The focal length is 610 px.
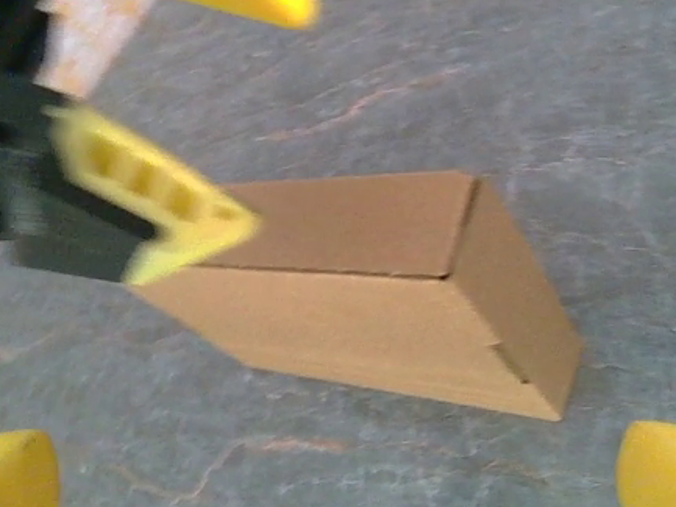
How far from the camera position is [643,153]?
0.330 meters

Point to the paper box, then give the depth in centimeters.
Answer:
[373, 284], 21.0 centimeters

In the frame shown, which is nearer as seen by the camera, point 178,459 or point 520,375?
point 520,375

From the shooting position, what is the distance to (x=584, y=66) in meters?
0.380

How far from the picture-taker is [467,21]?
0.458 meters

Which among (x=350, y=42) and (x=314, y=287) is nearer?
(x=314, y=287)

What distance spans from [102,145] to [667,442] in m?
0.130

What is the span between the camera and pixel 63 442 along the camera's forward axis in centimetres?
46.6

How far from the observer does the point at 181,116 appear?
617 millimetres

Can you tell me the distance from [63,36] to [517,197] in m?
0.654

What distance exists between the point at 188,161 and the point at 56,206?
1.455 feet

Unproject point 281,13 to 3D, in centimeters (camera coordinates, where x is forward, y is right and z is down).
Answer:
(22.4, -2.1, -9.0)

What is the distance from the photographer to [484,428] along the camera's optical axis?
1.001 feet

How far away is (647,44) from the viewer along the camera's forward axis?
36.4 centimetres

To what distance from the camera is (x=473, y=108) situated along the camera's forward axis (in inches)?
16.21

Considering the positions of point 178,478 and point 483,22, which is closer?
point 178,478

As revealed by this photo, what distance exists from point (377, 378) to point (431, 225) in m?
0.142

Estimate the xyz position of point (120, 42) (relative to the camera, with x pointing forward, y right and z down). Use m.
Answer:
(0.814, -0.296, -0.288)
